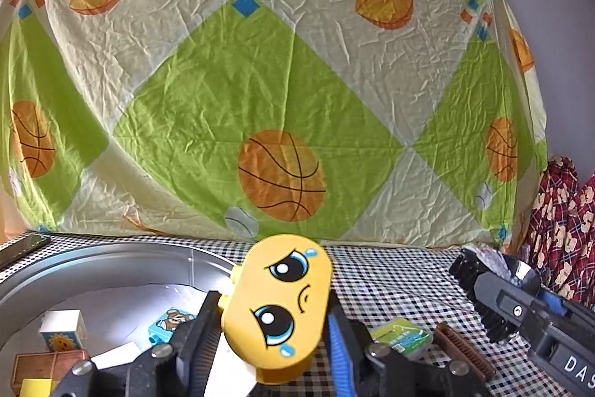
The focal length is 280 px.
Does the brown comb lie closer to the camera than the yellow crying-face toy block @ (x=274, y=311), or farther from it? Return JSON. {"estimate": "farther"}
Given the yellow crying-face toy block @ (x=274, y=311), is the brown comb left or right of it in the image? Return JSON. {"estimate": "right"}
Is the yellow crying-face toy block @ (x=274, y=311) wider than 1.7 cm across? Return JSON. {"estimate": true}
